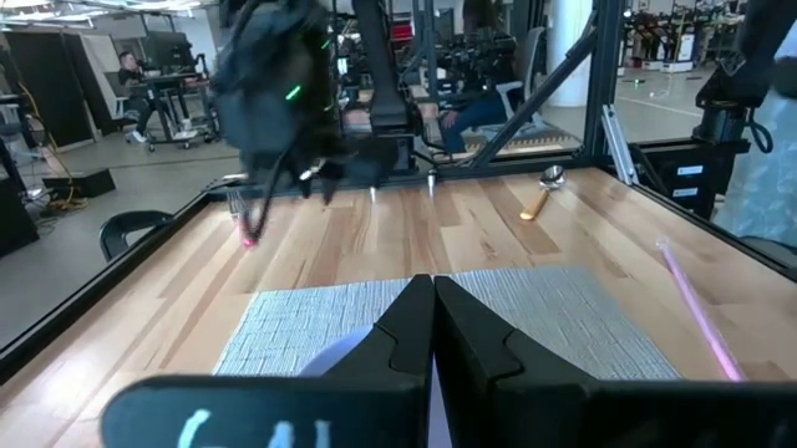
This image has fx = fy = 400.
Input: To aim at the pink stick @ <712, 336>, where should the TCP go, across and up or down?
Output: right: 22.3cm, down: 12.4cm
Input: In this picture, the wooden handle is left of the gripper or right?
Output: right
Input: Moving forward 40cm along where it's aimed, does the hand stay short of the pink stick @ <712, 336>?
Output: no
